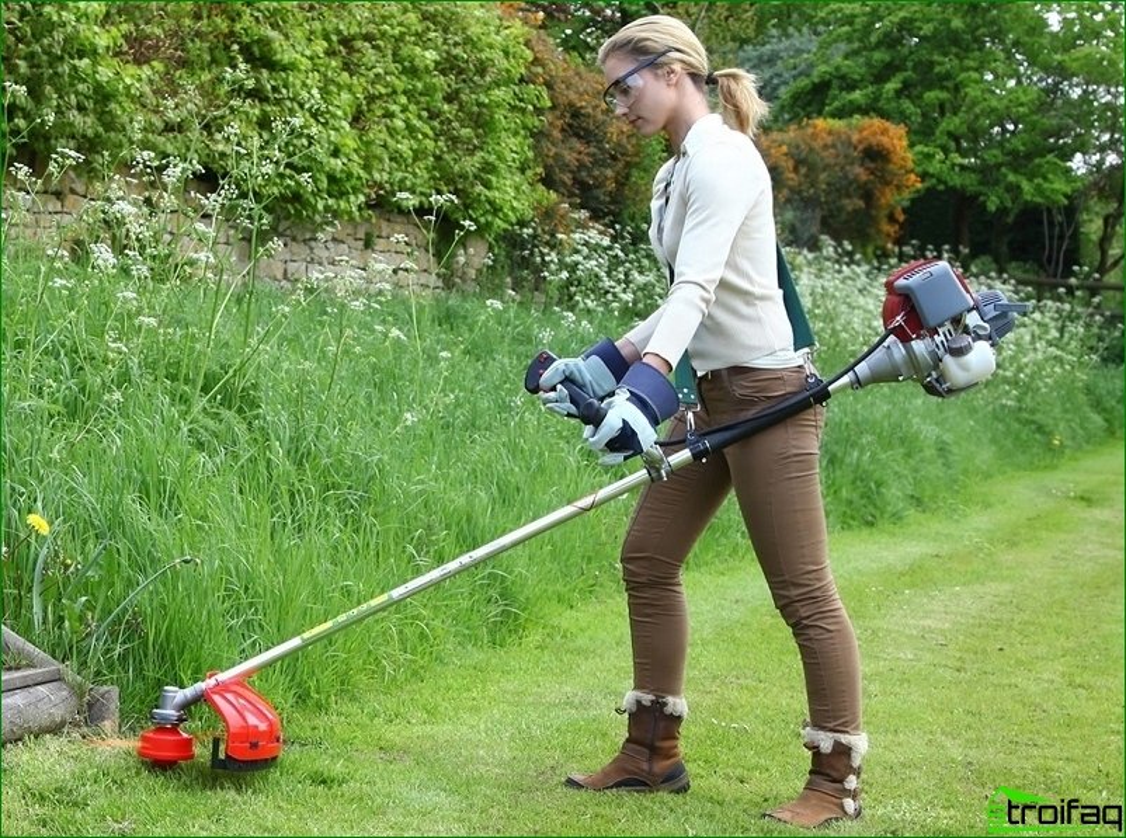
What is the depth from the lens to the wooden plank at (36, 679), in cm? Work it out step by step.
Edge pixels: (2, 682), (61, 669)
Physical span across the view ≈ 15.5 cm
Span in the image = √((61 - 2)² + (682 - 669)²) = 60 px
Focal length ≈ 1530 px
Depth = focal length · physical span / span in the image = 1530 · 15.5 / 60 = 395.2 cm
